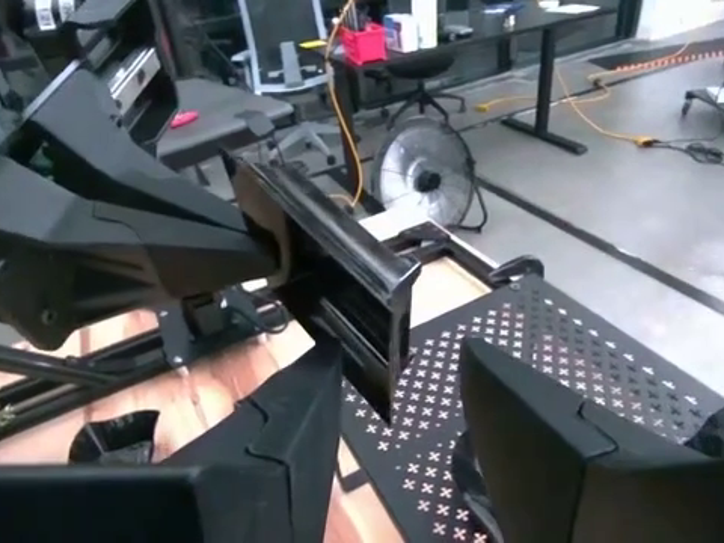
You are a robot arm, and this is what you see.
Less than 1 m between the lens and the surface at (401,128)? no
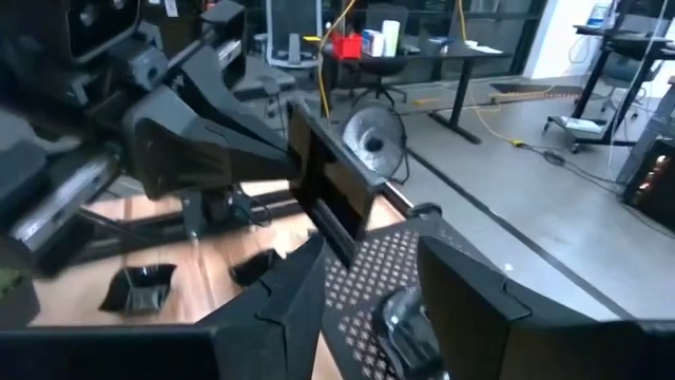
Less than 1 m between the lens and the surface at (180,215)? yes
